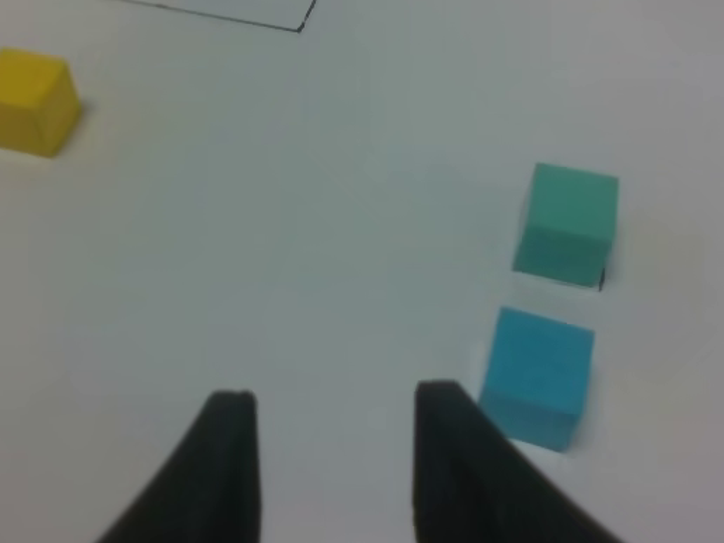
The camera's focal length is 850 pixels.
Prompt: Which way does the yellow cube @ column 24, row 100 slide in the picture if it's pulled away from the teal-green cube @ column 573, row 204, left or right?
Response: Left.

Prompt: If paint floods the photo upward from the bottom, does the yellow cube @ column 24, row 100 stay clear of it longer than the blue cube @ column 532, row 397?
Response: Yes.

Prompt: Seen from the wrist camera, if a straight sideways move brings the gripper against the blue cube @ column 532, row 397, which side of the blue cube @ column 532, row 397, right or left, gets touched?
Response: Left.

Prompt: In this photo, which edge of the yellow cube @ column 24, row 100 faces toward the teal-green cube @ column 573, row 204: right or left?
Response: Right.

